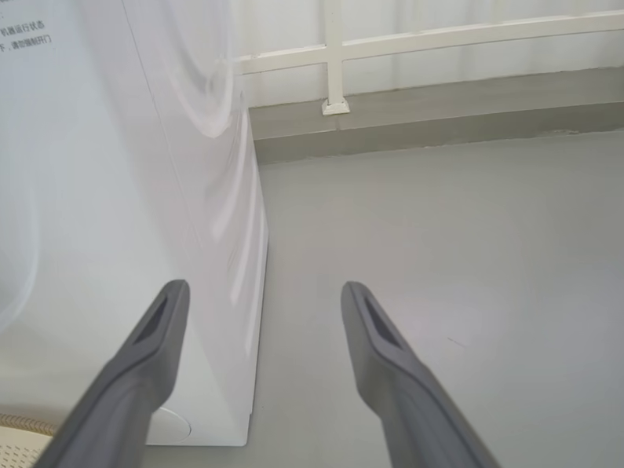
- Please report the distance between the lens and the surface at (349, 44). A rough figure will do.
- around 43 in
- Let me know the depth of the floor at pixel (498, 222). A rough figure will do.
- around 32 in
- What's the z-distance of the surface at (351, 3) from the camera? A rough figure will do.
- around 42 in
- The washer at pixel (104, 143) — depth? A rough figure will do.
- around 8 in
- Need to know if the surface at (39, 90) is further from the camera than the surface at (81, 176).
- no
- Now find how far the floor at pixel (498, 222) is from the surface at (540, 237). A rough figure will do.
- around 3 in
